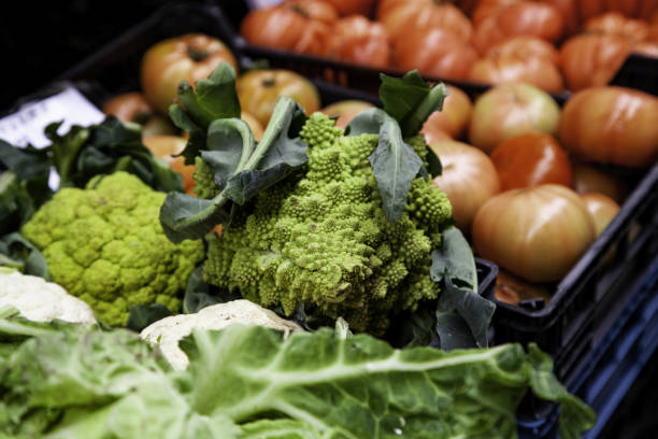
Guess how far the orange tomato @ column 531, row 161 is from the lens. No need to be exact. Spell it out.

sixty-eight centimetres

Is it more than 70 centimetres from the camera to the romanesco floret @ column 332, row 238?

no

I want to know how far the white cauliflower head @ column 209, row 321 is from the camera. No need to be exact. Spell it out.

forty-six centimetres

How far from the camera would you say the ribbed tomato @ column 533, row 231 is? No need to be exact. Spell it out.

fifty-nine centimetres

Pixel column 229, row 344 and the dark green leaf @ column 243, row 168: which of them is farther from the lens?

the dark green leaf @ column 243, row 168

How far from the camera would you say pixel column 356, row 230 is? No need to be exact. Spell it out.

forty-seven centimetres

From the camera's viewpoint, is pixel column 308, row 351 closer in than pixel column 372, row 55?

yes

